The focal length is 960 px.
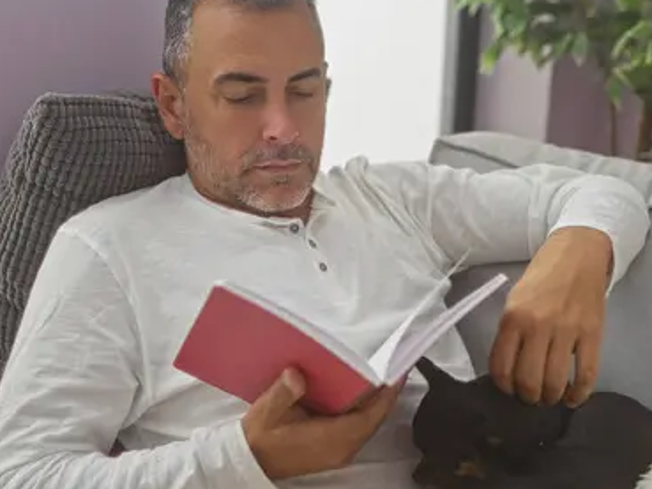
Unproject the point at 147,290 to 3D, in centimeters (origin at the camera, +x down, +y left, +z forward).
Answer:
(5, 20, 107)

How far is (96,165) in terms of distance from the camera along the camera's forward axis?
116 cm

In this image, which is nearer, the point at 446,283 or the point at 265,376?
the point at 265,376

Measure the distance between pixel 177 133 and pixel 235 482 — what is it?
0.47 meters

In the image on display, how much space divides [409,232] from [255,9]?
0.38 m

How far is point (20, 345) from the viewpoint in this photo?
103 cm

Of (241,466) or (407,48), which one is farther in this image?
(407,48)

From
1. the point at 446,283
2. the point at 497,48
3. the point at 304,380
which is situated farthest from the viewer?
the point at 497,48

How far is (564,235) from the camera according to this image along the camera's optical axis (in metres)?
1.16

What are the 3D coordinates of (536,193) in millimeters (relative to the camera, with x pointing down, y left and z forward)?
(-70, -286, 1289)

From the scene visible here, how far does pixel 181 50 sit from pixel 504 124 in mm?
1440

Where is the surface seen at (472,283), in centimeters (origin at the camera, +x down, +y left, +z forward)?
(5, -21, 133)

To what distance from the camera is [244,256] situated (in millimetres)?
1123

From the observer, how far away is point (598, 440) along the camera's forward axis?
3.31 feet

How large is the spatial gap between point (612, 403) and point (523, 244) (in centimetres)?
28

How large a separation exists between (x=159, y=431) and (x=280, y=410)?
24 centimetres

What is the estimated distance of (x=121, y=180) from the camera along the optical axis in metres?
1.19

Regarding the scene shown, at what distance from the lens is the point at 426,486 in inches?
41.9

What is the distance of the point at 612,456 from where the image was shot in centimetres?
100

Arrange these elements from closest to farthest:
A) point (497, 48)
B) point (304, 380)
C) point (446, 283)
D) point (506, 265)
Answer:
point (304, 380) < point (446, 283) < point (506, 265) < point (497, 48)

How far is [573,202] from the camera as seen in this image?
123 centimetres

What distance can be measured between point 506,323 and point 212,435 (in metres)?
0.34
